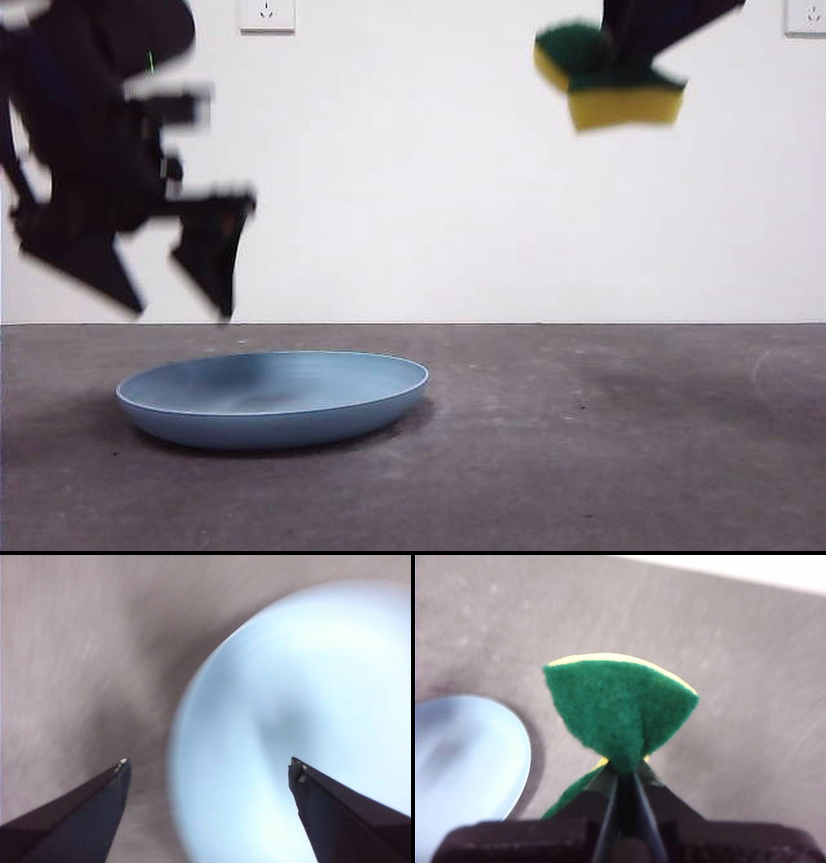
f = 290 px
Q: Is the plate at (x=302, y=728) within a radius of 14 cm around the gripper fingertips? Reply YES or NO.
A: YES
